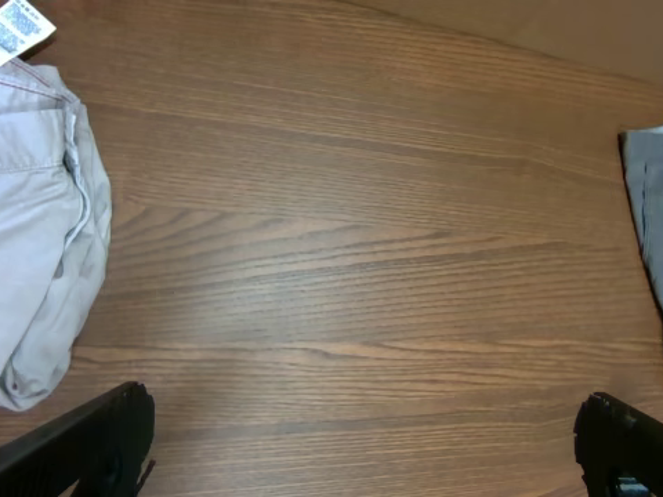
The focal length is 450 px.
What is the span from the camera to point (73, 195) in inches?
14.07

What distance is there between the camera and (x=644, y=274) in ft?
1.87

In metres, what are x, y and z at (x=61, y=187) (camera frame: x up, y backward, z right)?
(0.046, -0.348, -0.199)

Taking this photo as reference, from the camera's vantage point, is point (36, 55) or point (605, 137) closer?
point (36, 55)

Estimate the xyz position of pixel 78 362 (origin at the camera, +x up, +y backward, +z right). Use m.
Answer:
(-0.093, -0.381, -0.206)

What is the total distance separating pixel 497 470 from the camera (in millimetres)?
468

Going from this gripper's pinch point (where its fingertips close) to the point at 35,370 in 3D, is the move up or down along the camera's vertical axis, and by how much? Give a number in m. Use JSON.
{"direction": "down", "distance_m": 0.054}

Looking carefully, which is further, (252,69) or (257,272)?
(252,69)

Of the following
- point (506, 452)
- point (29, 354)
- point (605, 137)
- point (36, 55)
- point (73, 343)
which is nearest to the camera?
point (29, 354)

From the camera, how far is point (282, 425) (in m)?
0.42

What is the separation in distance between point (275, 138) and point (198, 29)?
0.13 m

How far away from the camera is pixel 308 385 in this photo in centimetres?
42.8

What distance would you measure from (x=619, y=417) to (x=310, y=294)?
0.37m

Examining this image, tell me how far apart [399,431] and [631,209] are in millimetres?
441

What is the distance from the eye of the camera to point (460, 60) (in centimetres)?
54.0

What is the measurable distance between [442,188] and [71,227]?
361 millimetres

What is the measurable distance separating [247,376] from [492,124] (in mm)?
403

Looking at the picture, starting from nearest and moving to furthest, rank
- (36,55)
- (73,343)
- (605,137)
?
(73,343) < (36,55) < (605,137)

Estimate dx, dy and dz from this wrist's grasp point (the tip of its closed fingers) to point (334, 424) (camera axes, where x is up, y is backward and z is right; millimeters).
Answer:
(-135, -334, -3)

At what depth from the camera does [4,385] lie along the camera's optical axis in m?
0.33

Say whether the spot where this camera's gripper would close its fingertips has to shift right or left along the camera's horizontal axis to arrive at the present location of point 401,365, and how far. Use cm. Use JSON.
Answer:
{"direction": "right", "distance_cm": 6.5}

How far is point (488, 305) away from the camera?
1.627 ft

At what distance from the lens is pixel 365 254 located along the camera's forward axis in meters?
0.47

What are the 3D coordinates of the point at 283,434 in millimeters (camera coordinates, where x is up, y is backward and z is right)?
(-171, -415, -43)

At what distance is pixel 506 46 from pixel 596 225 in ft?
0.86

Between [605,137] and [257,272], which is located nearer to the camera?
[257,272]

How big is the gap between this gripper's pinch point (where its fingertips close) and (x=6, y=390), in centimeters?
33.7
